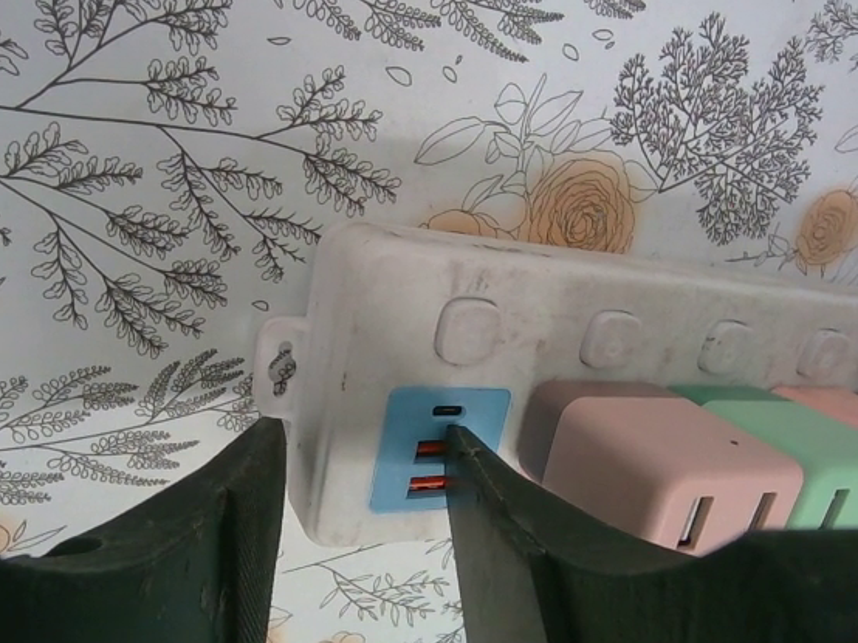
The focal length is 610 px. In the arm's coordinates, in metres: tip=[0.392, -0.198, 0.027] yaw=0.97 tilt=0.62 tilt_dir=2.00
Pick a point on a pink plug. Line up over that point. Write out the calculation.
Pink plug: pixel (657, 457)
Where the gripper would land: (361, 434)
Gap right in the picture ~ 0.048 m
Gap up in the picture ~ 0.008 m, ignoring height (the point only appears below the landing spot because of the viewpoint)
Picture right, in the arm's axes = (cos(yaw), sin(yaw)) = (cos(0.97), sin(0.97)) = (0.565, 0.825)
Picture up, in the arm's axes = (-sin(yaw), cos(yaw)) = (-0.825, 0.565)
Move = gap right * picture right + gap up * picture up = 0.048 * (0.565, 0.825) + 0.008 * (-0.825, 0.565) = (0.021, 0.044) m
New position = tip + move = (0.392, -0.198) + (0.021, 0.044) = (0.413, -0.154) m
Length of the move = sqrt(0.021**2 + 0.044**2) = 0.049 m
Lined up before moving (within 0.02 m)? 0.049 >= 0.02, so no
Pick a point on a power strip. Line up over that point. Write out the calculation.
Power strip: pixel (610, 318)
Where the gripper would land: (361, 434)
Gap right in the picture ~ 0.062 m
Gap up in the picture ~ 0.027 m
Picture right, in the arm's axes = (cos(yaw), sin(yaw)) = (cos(0.97), sin(0.97)) = (0.565, 0.825)
Picture up, in the arm's axes = (-sin(yaw), cos(yaw)) = (-0.825, 0.565)
Move = gap right * picture right + gap up * picture up = 0.062 * (0.565, 0.825) + 0.027 * (-0.825, 0.565) = (0.013, 0.066) m
New position = tip + move = (0.392, -0.198) + (0.013, 0.066) = (0.405, -0.132) m
Length of the move = sqrt(0.013**2 + 0.066**2) = 0.067 m
Lined up before moving (within 0.02 m)? 0.067 >= 0.02, so no
